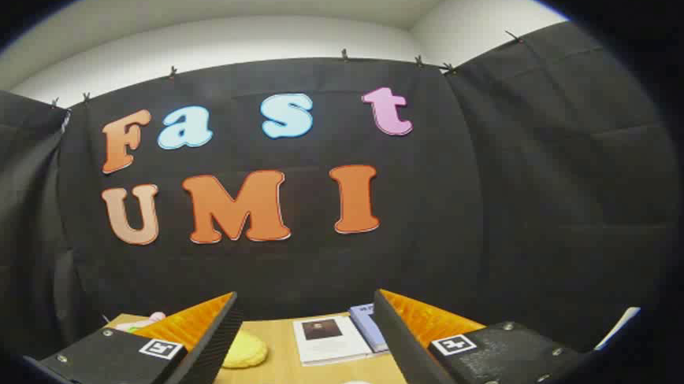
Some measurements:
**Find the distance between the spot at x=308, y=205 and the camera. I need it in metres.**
0.838

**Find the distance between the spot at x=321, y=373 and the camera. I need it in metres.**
0.471

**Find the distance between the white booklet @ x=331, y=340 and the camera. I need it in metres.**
0.627

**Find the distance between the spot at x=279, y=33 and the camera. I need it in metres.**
1.120

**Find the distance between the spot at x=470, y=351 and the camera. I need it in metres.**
0.065

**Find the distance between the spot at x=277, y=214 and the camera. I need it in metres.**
0.814

